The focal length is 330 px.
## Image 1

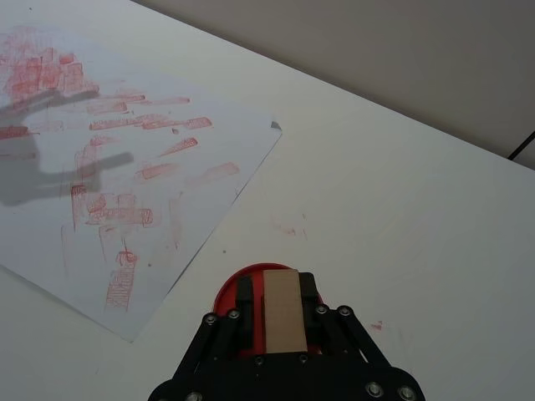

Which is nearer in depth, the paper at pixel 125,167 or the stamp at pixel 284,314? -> the stamp
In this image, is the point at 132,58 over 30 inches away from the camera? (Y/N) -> N
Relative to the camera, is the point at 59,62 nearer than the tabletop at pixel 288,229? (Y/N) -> N
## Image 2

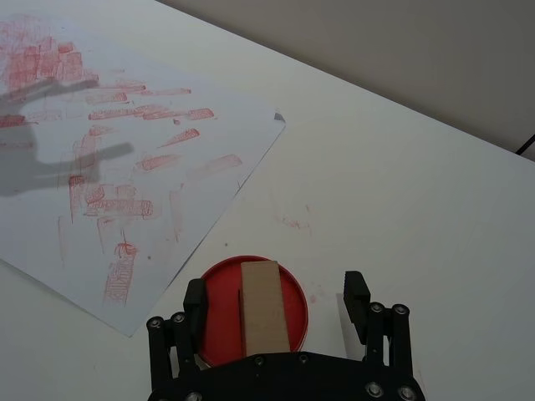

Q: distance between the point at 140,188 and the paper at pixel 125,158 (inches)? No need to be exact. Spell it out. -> one inch
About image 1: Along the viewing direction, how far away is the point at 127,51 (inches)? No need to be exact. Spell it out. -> thirteen inches
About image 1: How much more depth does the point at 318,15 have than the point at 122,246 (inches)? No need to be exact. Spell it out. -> four inches
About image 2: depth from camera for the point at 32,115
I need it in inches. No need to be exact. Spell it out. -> ten inches
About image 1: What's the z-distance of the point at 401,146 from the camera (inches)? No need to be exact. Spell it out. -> twelve inches
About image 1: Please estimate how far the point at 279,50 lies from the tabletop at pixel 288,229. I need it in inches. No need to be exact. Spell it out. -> nine inches
